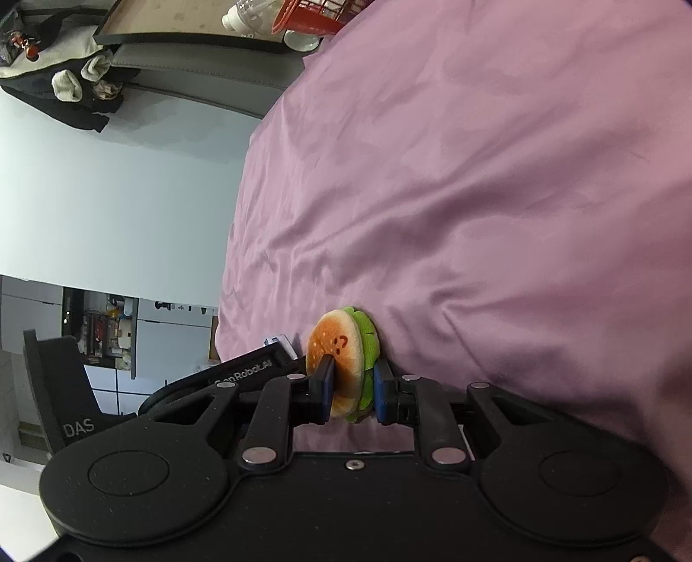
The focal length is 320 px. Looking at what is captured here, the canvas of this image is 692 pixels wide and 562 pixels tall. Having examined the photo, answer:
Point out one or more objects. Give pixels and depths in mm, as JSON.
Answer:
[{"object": "plush burger toy", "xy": [341, 359], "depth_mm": 140}]

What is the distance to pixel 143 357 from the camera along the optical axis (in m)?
2.179

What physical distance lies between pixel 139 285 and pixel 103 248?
236mm

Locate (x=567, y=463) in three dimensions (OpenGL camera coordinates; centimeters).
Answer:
(4.2, -3.5, -4.7)

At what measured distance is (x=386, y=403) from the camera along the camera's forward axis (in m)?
0.096

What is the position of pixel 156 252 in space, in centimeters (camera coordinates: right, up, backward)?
(-85.4, 14.4, -119.8)

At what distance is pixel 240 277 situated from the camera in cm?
40.7

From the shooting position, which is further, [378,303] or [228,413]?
[378,303]

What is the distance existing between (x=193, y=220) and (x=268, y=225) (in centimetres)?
115.4

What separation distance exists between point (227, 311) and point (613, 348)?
0.487 metres

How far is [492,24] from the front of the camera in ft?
0.334

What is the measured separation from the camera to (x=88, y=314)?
7.153ft

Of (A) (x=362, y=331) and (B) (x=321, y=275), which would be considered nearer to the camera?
(A) (x=362, y=331)

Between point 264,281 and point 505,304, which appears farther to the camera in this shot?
point 264,281

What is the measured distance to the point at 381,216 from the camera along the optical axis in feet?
0.536

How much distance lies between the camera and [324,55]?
260mm

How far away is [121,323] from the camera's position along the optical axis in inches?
83.00

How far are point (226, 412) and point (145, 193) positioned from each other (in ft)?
4.723
